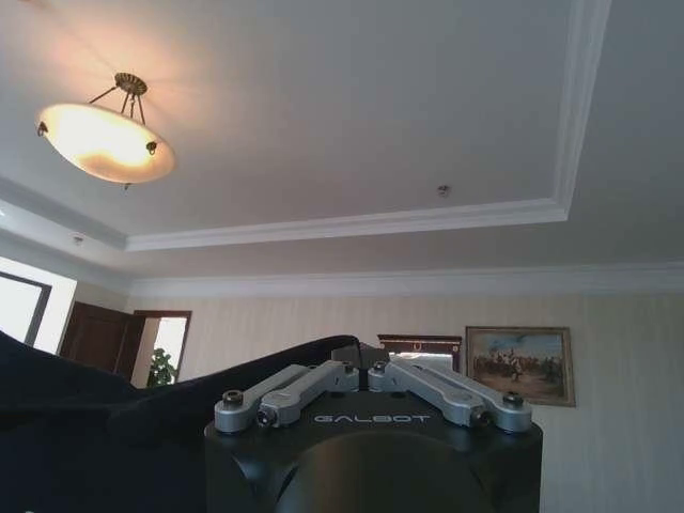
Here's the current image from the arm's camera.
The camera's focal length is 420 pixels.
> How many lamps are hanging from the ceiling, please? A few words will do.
One hanging lamp
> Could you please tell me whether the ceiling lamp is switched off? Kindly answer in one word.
No
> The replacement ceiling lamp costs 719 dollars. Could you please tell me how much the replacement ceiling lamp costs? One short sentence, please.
The replacement ceiling lamp costs 719 dollars.
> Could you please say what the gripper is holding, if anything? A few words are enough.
Nothing; it appears empty.
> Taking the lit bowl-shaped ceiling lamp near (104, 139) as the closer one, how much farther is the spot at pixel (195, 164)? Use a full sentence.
Along the optical axis, the spot at pixel (195, 164) is offset behind the lit bowl-shaped ceiling lamp near (104, 139) by 0.95 meters.
